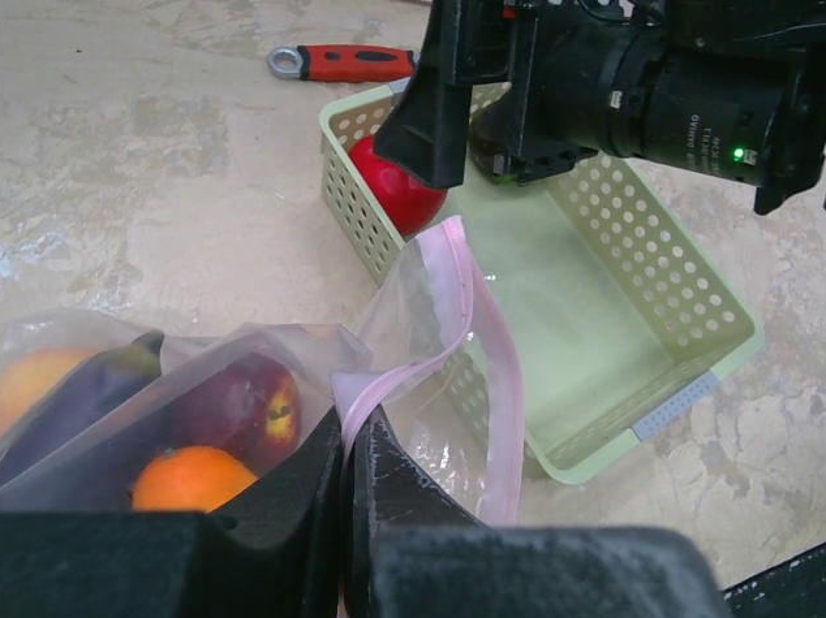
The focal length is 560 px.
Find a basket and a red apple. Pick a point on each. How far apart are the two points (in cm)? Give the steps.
Basket: at (633, 328), depth: about 46.7 cm
Red apple: at (235, 415), depth: about 27.4 cm
Gap across the image: about 28.4 cm
Depth gap = 46.7 - 27.4 = 19.3 cm
Total distance = sqrt(gap across the image^2 + depth gap^2) = sqrt(28.4^2 + 19.3^2) = 34.3 cm
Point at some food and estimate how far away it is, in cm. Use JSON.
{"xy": [412, 202], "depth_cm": 39.2}
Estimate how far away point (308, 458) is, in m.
0.101
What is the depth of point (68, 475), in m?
0.231
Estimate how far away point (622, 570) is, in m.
0.031
